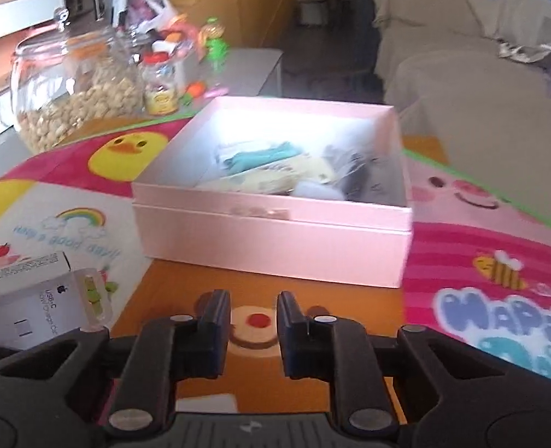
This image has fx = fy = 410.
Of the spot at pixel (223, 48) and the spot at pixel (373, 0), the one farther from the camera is the spot at pixel (373, 0).
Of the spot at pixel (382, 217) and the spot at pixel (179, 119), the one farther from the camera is the spot at pixel (179, 119).
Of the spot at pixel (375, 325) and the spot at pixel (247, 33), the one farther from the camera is the spot at pixel (247, 33).
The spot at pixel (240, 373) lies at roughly 23.1 centimeters from the camera.
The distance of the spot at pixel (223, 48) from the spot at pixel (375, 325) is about 132.1 centimeters.
